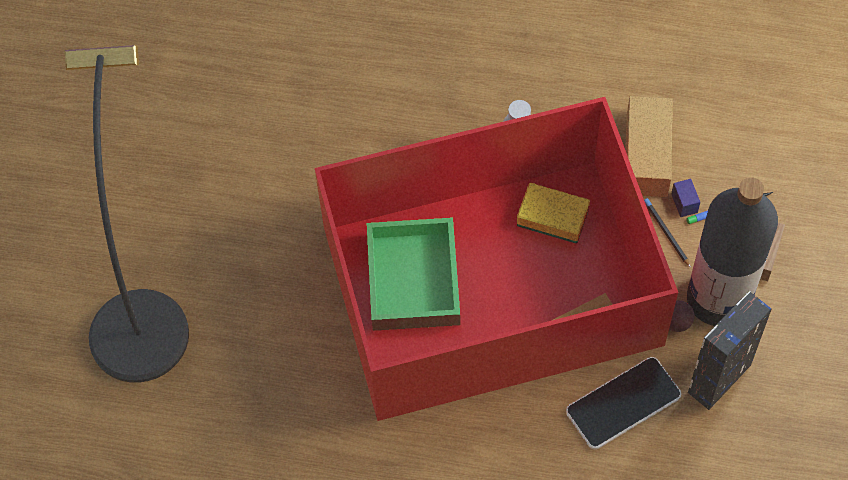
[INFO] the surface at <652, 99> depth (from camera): 2.5m
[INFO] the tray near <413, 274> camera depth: 2.4m
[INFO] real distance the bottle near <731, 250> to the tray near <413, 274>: 0.5m
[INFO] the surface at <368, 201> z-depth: 2.4m
